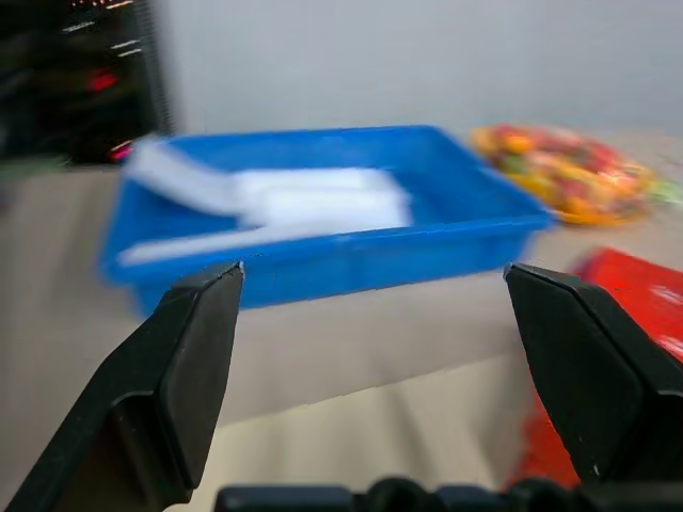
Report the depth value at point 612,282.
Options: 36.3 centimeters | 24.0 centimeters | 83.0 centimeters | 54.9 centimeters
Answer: 24.0 centimeters
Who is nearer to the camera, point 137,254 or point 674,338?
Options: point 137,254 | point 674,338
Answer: point 674,338
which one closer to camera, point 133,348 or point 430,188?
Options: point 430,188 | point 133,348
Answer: point 133,348
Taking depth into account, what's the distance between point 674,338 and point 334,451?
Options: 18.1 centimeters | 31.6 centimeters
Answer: 18.1 centimeters
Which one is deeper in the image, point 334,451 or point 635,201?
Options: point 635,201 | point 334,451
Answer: point 635,201
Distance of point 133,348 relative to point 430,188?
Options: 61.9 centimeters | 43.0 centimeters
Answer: 43.0 centimeters
